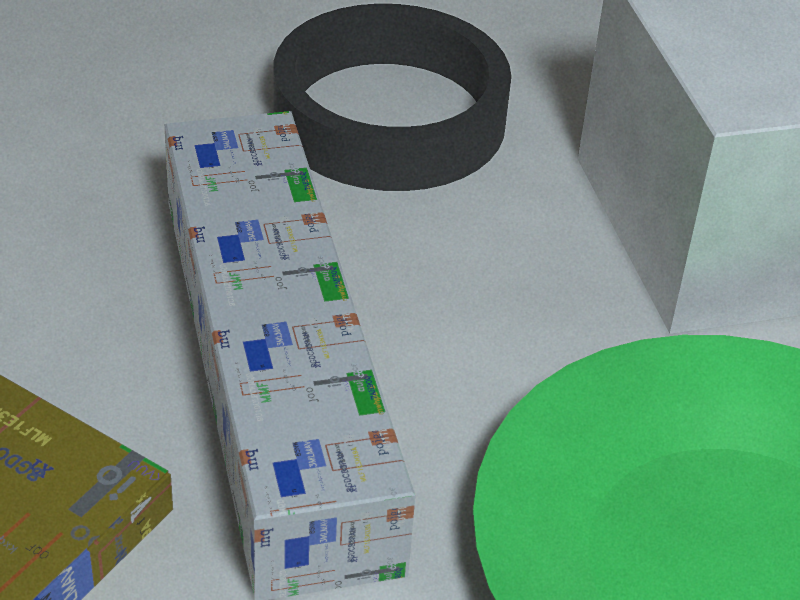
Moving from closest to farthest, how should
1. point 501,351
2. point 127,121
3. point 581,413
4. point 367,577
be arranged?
point 367,577 < point 581,413 < point 501,351 < point 127,121

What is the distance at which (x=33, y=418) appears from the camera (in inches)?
19.59

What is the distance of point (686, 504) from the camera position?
50.4 centimetres

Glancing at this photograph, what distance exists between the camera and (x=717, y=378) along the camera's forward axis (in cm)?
53.0

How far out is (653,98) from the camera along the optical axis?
55.2cm

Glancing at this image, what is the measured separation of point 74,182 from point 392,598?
223 millimetres

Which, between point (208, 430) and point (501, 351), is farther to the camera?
point (501, 351)

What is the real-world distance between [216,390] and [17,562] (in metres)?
0.085

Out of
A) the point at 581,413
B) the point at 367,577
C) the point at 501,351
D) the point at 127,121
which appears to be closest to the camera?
the point at 367,577

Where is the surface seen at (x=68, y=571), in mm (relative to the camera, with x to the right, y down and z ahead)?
(-93, 77, 457)

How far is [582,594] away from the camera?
47.3cm

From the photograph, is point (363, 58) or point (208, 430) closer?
point (208, 430)

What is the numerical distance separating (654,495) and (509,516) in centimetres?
5.3

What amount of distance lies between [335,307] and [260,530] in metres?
0.088

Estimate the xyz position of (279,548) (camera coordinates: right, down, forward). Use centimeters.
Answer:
(-3.4, 7.0, 45.8)

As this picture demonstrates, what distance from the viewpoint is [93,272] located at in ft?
1.883

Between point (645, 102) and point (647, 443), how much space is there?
121 millimetres

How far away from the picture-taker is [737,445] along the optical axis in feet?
1.714

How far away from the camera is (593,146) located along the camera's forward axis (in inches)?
24.25

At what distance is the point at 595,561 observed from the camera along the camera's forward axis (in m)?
0.485

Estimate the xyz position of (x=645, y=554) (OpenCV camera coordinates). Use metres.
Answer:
(0.074, 0.077, 0.488)

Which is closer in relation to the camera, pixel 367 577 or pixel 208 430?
pixel 367 577

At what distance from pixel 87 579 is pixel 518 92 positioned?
11.61 inches
